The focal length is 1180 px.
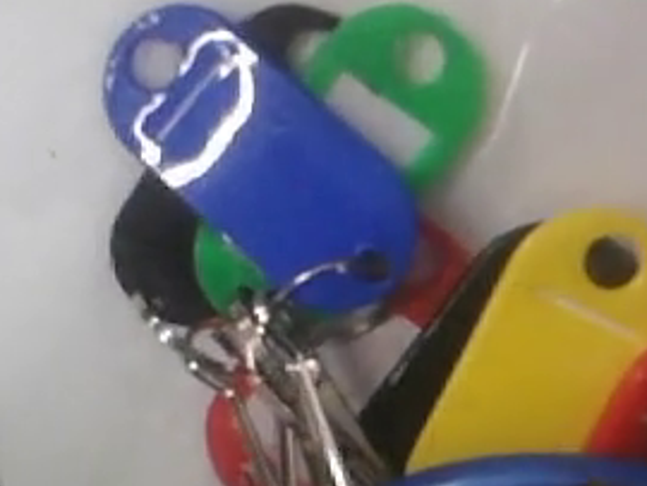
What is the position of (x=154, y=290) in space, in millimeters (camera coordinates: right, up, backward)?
(-24, -7, -163)

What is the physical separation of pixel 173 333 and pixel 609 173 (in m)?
0.062

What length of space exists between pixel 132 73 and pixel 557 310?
0.064 m

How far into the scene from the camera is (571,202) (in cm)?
15.5

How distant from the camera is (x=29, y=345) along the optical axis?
0.175 metres

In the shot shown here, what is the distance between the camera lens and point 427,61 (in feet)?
0.507

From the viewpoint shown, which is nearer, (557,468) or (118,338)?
(557,468)

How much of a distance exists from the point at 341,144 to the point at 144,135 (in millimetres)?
27

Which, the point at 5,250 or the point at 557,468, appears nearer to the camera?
the point at 557,468

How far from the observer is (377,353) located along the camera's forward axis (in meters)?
0.160

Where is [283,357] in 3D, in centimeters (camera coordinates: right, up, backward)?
(-0.5, -1.5, -15.7)

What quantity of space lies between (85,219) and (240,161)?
0.029 metres

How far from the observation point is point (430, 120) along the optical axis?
0.508ft

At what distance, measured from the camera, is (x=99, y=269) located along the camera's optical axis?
0.561ft

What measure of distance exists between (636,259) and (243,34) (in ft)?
0.191

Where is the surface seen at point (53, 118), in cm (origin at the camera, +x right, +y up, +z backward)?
(-3.8, 1.8, -16.6)

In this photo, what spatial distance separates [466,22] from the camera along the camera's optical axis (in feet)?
0.506

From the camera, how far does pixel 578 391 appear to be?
0.482 feet

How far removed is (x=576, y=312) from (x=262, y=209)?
4.2 centimetres

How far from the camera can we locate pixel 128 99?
15.7 cm
